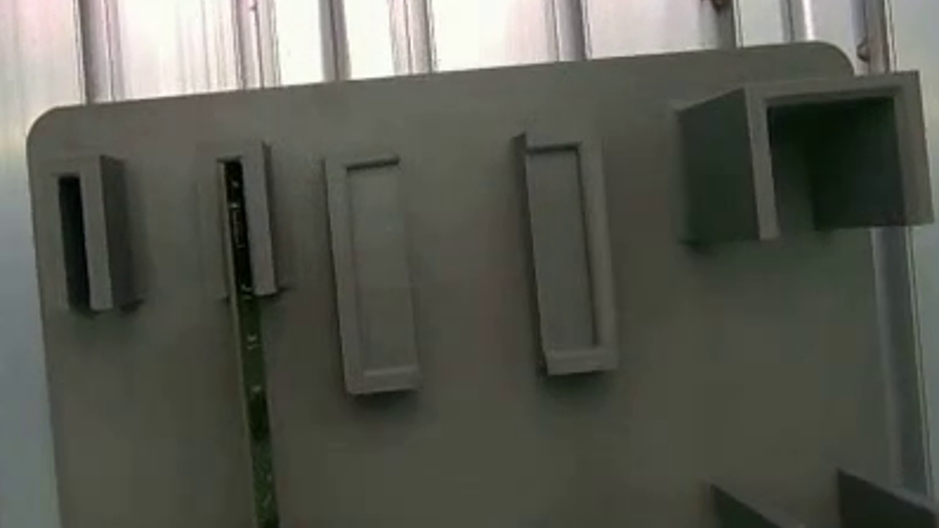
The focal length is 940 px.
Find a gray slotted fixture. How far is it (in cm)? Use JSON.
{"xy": [515, 354], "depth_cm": 22.9}
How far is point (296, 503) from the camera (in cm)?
22.8
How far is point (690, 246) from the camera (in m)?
0.231
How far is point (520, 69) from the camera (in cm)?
23.0
